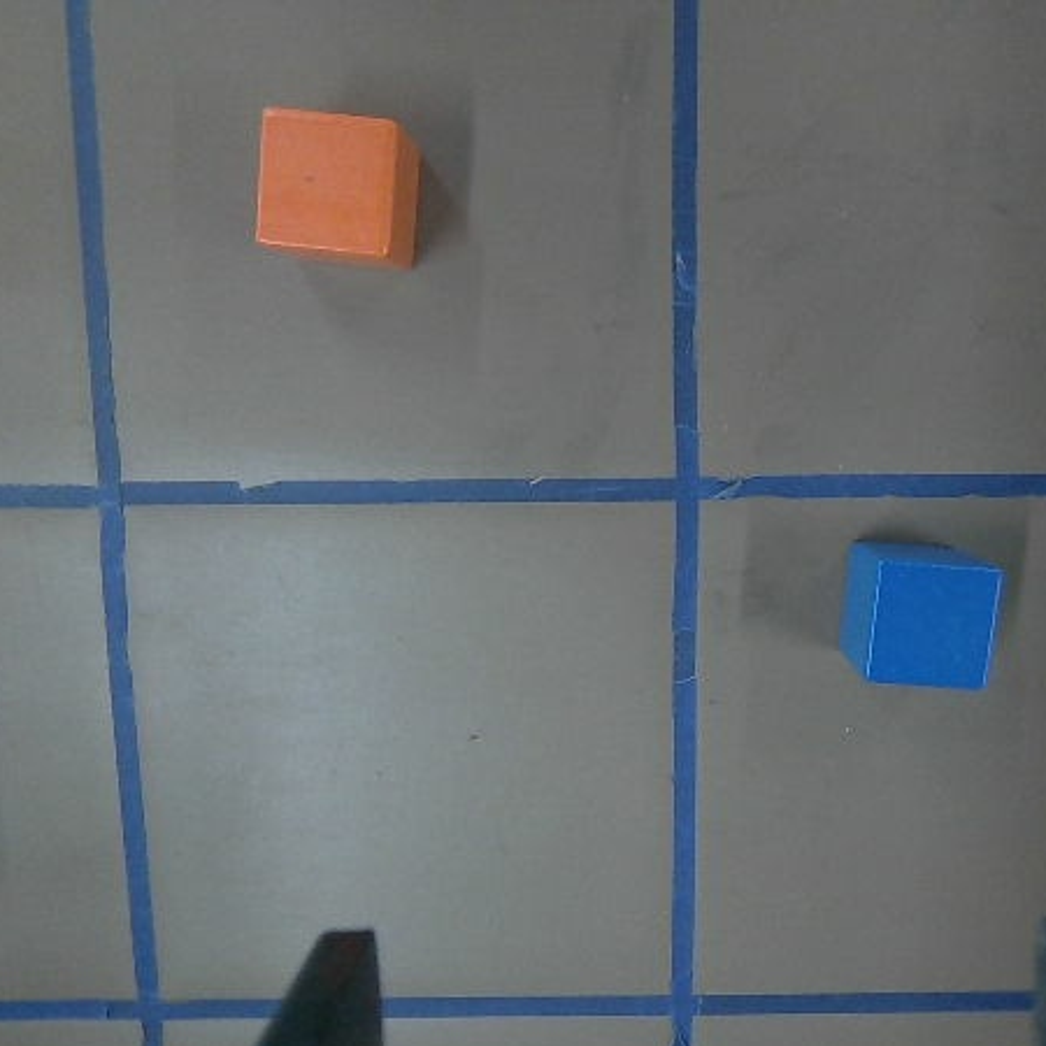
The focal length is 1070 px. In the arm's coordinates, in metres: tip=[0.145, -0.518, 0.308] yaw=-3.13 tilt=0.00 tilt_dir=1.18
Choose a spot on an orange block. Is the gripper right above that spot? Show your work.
Orange block: at (340, 175)
Going straight down, the gripper lands at: (652, 622)
Offset right in the image ≈ -0.112 m
Offset up in the image ≈ 0.176 m
Image right, in the arm's axes = (cos(yaw), sin(yaw)) = (cos(-3.13), sin(-3.13)) = (-1.000, -0.012)
Image up, in the arm's axes = (-sin(yaw), cos(yaw)) = (0.012, -1.000)
Move = offset right × image right + offset up × image up = -0.112 × (-1.000, -0.012) + 0.176 × (0.012, -1.000) = (0.114, -0.175) m
New position = tip + move = (0.145, -0.518) + (0.114, -0.175) = (0.259, -0.693) m
Distance to move = √(0.114² + (-0.175)²) = 0.209 m
Lined up (within 0.02 m)? 0.209 ≥ 0.02, so no
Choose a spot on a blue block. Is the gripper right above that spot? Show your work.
Blue block: at (923, 603)
Going straight down, the gripper lands at: (652, 622)
Offset right in the image ≈ 0.106 m
Offset up in the image ≈ 0.014 m
Image right, in the arm's axes = (cos(yaw), sin(yaw)) = (cos(-3.13), sin(-3.13)) = (-1.000, -0.012)
Image up, in the arm's axes = (-sin(yaw), cos(yaw)) = (0.012, -1.000)
Move = offset right × image right + offset up × image up = 0.106 × (-1.000, -0.012) + 0.014 × (0.012, -1.000) = (-0.106, -0.015) m
New position = tip + move = (0.145, -0.518) + (-0.106, -0.015) = (0.039, -0.533) m
Distance to move = √((-0.106)² + (-0.015)²) = 0.107 m
Lined up (within 0.02 m)? 0.107 ≥ 0.02, so no
